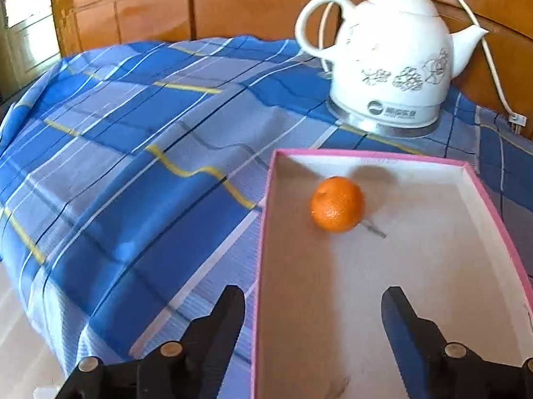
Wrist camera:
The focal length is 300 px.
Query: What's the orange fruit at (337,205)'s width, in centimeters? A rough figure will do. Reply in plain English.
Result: The width across the orange fruit at (337,205) works out to 4 cm.
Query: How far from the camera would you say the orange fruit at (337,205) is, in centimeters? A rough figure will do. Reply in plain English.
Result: Looking through the camera, the orange fruit at (337,205) is about 21 cm away.
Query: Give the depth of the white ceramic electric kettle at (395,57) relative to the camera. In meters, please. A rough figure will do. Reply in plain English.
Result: The range from the camera to the white ceramic electric kettle at (395,57) is 0.27 m.
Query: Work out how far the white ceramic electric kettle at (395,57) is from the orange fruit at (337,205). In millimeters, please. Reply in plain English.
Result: A straight line from the white ceramic electric kettle at (395,57) to the orange fruit at (337,205) would be 185 mm long.
